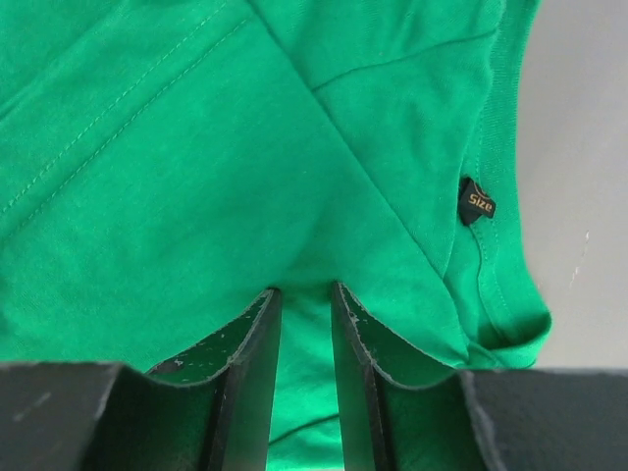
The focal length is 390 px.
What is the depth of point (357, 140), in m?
0.136
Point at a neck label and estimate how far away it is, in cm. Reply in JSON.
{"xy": [478, 201], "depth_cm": 15.5}
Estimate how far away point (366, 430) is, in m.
0.063
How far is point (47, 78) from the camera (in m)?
0.109
